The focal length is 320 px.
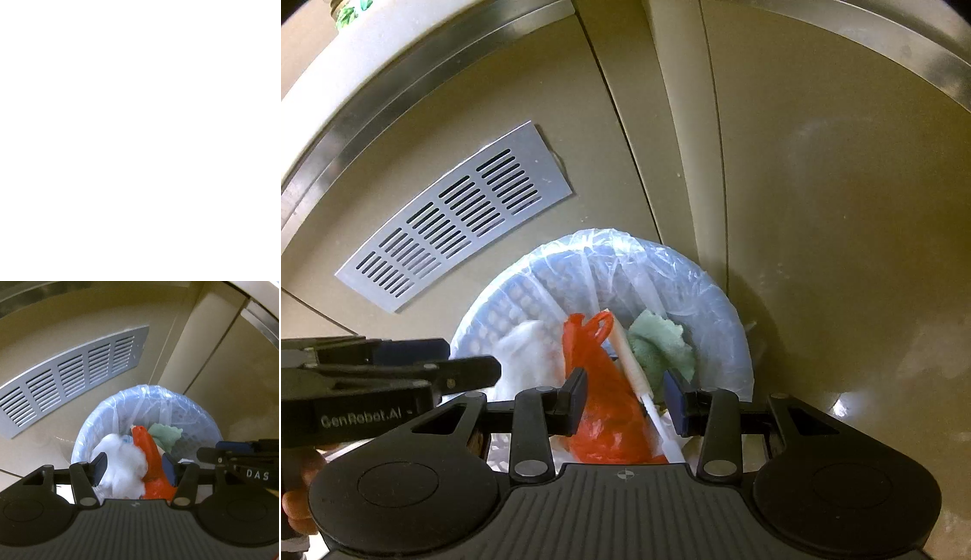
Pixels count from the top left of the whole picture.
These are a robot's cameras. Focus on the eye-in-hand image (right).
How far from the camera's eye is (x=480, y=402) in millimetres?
82

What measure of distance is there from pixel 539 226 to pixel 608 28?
179 millimetres

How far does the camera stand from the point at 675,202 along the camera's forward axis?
1.060 feet

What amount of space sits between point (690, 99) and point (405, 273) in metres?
0.280

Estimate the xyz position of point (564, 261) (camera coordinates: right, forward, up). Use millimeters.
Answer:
(-51, 275, 31)

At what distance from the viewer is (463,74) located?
0.491 feet

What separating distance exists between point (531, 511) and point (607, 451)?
8.67 inches

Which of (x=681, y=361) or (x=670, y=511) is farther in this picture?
(x=681, y=361)

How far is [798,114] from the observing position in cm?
10.7

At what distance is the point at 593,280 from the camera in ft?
0.956

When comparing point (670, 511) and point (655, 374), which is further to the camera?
point (655, 374)

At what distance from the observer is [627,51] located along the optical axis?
0.180 metres

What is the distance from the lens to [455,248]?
257 millimetres

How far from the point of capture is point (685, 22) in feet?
0.432

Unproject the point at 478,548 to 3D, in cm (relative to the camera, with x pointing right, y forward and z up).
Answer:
(-2.2, 3.4, -3.8)

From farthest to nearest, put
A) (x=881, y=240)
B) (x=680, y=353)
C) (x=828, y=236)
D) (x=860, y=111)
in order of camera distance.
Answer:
(x=680, y=353) > (x=828, y=236) > (x=881, y=240) > (x=860, y=111)

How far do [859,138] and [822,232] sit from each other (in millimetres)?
64
